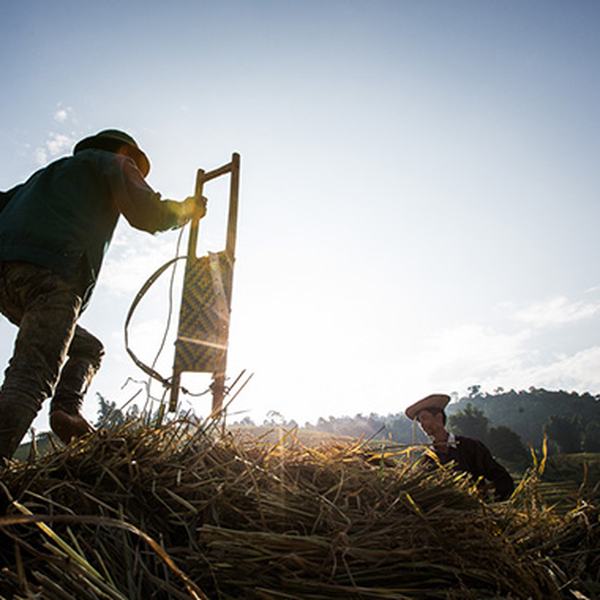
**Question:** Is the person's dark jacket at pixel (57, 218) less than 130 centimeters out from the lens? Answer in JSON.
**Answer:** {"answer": false}

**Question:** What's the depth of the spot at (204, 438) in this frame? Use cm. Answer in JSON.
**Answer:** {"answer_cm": 135.7}

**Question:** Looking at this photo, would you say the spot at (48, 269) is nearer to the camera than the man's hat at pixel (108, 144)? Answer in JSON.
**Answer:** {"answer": true}

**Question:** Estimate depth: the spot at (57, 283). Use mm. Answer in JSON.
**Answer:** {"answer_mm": 1943}

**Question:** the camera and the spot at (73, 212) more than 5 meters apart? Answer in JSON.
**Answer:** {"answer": false}

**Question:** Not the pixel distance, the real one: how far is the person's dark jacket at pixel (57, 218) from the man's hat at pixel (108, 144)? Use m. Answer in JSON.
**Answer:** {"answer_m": 0.684}

